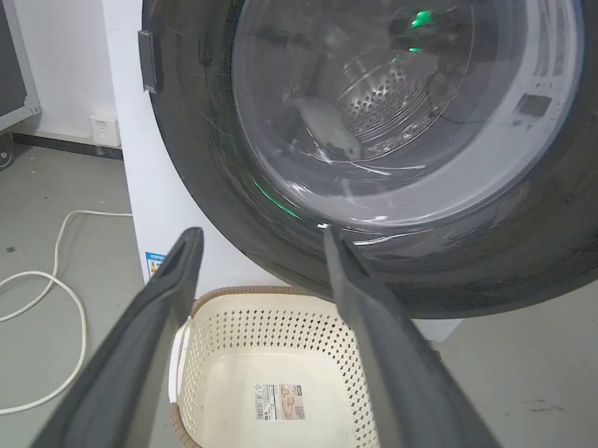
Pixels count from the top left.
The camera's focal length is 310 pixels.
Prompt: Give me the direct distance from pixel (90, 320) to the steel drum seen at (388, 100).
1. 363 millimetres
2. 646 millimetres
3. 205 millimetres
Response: 2. 646 millimetres

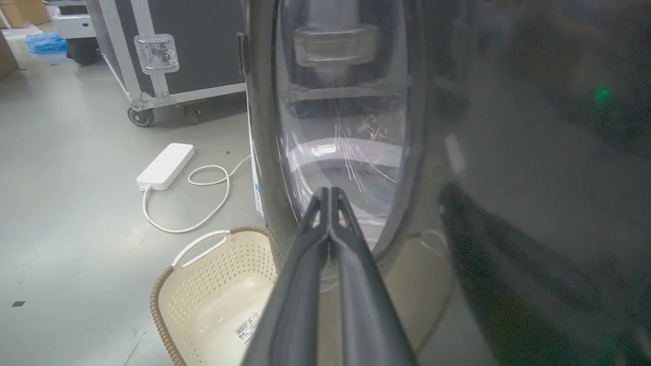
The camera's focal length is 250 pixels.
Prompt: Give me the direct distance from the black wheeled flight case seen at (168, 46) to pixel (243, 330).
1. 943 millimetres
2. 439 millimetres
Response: 1. 943 millimetres

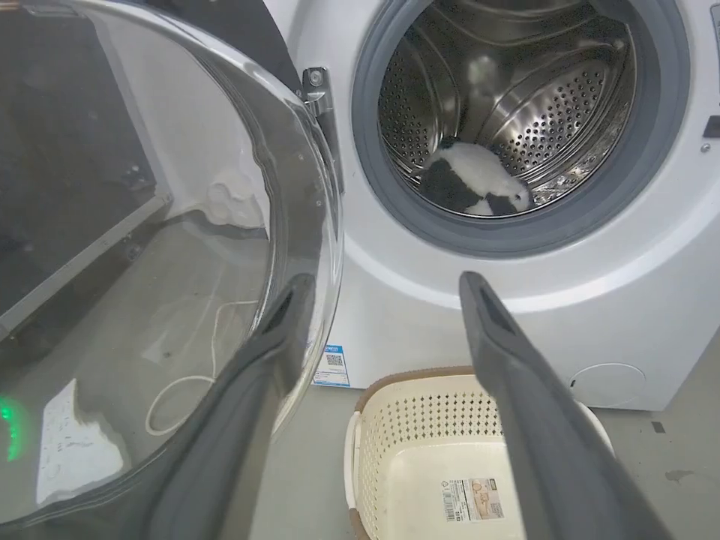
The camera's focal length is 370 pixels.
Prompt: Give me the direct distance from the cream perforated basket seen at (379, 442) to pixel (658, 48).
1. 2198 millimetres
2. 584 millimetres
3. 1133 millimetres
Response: 2. 584 millimetres

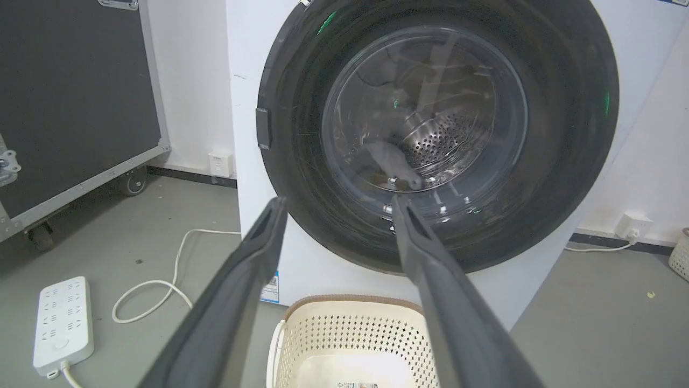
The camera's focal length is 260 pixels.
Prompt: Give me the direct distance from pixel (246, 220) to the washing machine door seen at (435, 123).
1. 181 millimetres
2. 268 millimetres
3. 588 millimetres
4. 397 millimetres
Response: 4. 397 millimetres

